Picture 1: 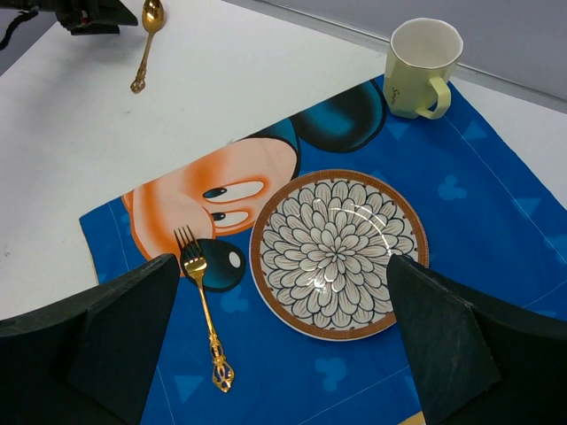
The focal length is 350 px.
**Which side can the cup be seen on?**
right

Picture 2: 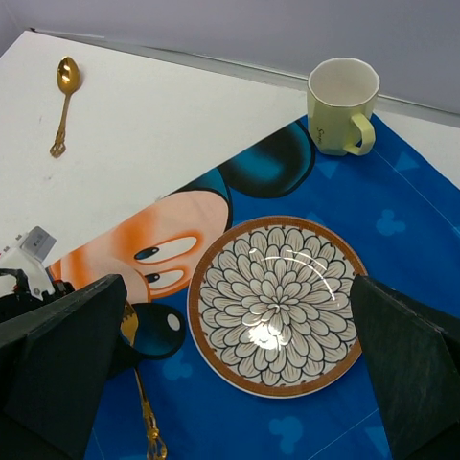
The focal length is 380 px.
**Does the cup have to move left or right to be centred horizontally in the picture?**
left

